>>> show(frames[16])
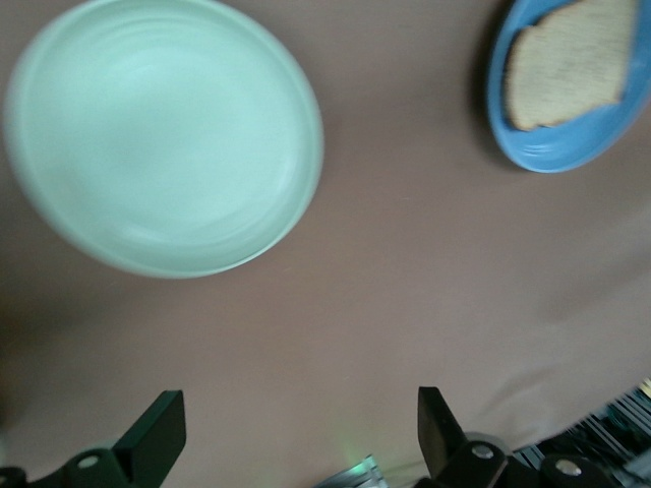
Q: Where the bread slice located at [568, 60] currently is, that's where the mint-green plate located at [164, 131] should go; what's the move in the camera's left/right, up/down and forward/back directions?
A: right 0.34 m / up 0.09 m / forward 0.07 m
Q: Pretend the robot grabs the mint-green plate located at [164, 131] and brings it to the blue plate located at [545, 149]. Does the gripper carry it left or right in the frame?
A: right
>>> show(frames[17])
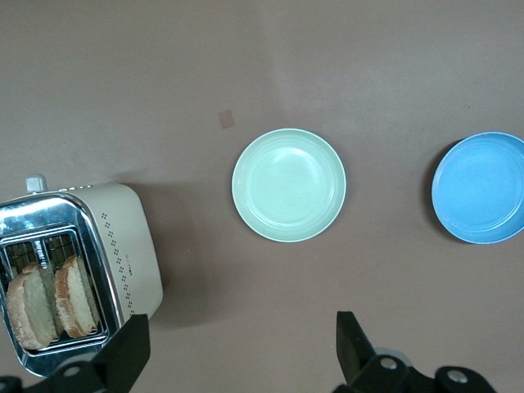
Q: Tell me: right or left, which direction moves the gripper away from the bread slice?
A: right
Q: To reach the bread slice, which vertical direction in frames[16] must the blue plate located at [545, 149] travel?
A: up
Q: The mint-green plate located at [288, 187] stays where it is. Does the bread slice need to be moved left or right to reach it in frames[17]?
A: right
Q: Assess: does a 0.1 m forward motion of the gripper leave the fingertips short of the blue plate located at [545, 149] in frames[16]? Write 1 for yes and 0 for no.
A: 1
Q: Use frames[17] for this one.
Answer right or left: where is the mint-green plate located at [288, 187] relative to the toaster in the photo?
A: right
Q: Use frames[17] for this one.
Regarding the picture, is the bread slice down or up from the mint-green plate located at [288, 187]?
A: down
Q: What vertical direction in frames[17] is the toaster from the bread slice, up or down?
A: up
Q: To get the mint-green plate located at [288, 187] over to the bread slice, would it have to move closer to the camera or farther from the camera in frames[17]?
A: closer
